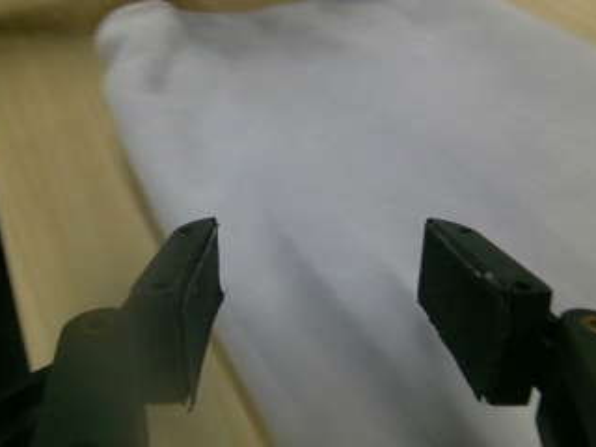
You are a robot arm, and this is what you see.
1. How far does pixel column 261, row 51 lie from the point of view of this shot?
The camera is 22.2 cm from pixel column 261, row 51.
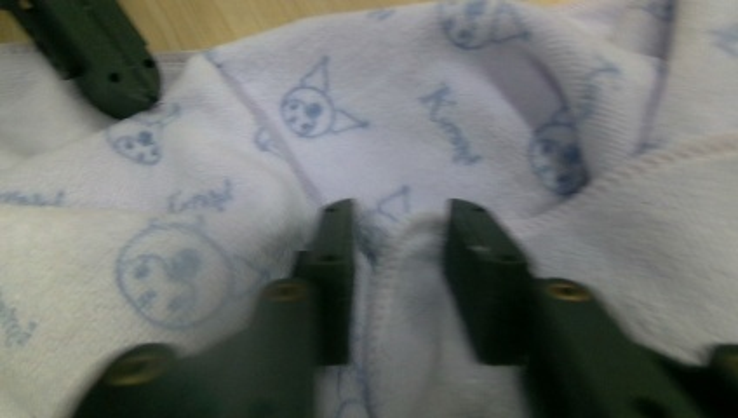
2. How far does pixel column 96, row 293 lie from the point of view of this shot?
The camera is 8.3 cm from pixel column 96, row 293.
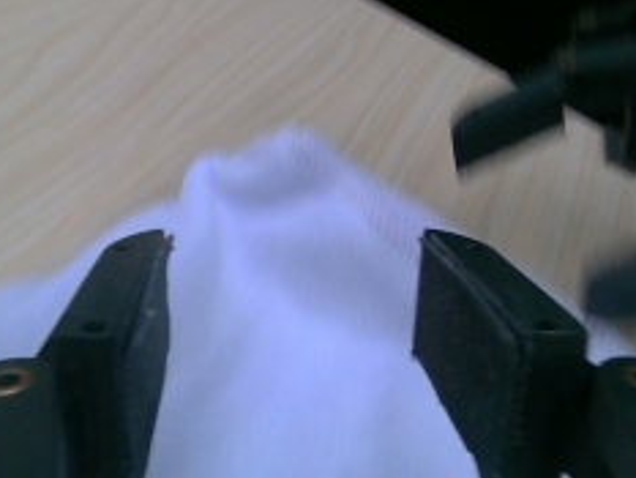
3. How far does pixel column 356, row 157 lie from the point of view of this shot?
The camera is 30.6 cm from pixel column 356, row 157.
